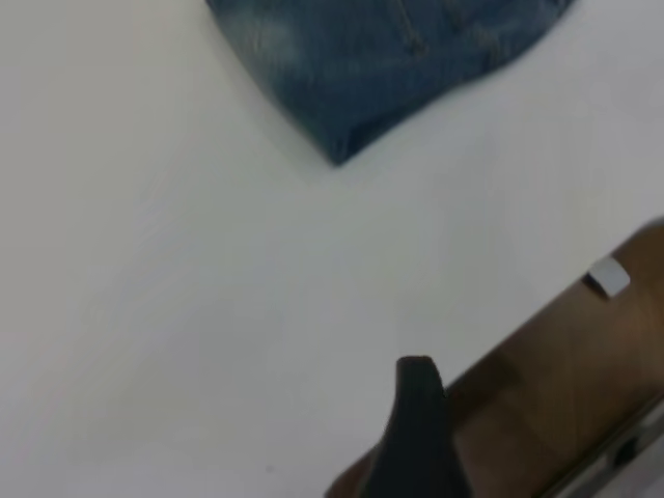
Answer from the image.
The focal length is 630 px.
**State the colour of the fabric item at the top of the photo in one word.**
Blue

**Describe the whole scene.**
A piece of blue denim clothing lies on a plain white surface, partly cut off by the top edge of the photo. A brown area fills the lower right corner, with a small pale piece at its edge. A dark, blurry shape, probably part of the gripper, pokes up from the bottom.

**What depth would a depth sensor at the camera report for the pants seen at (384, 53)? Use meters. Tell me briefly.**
In this image, the depth of the pants seen at (384, 53) is roughly 0.581 m.

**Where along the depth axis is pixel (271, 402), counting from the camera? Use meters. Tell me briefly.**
Pixel (271, 402) lies at roughly 0.488 m from the camera.

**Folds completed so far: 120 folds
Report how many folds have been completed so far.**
120 folds have been completed so far.

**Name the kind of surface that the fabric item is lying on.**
A plain white surface

